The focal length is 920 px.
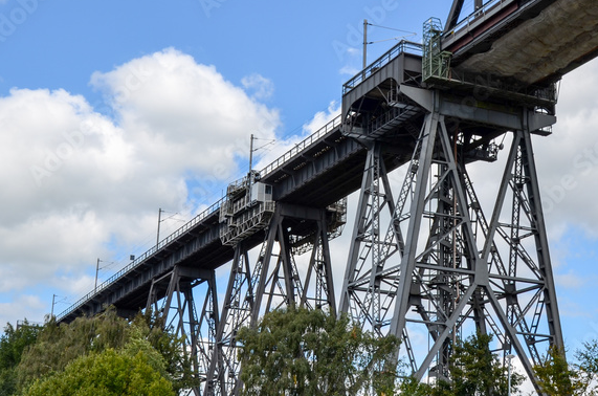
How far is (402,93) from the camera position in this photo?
34.7 meters

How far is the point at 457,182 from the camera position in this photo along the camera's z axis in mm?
35619

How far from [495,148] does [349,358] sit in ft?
36.7

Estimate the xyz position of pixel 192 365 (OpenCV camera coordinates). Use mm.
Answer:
(-6253, 9784, 54723)

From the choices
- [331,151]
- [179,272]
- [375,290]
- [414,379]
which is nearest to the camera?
[414,379]

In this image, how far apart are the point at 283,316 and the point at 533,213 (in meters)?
10.6

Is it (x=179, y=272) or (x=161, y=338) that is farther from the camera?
(x=179, y=272)

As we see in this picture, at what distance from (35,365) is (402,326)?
2564cm

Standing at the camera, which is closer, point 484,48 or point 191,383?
point 484,48

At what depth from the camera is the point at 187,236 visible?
203 feet

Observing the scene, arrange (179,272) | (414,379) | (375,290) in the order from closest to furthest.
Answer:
1. (414,379)
2. (375,290)
3. (179,272)

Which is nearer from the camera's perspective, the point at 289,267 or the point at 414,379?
the point at 414,379

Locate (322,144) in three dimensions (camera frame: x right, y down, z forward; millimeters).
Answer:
(1090, -2543, 43390)

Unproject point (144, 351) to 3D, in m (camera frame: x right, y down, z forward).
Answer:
(-6.79, 6.72, 40.95)

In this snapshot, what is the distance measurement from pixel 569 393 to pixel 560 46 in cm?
1213

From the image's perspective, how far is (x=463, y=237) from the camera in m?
35.9

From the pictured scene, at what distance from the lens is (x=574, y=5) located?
29.1 meters

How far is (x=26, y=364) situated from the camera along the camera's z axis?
52443 mm

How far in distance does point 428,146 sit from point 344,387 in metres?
9.37

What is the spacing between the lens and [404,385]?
29.3m

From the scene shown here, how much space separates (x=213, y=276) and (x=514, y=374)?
3567 cm

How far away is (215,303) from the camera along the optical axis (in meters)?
66.1

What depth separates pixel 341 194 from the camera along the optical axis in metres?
48.8
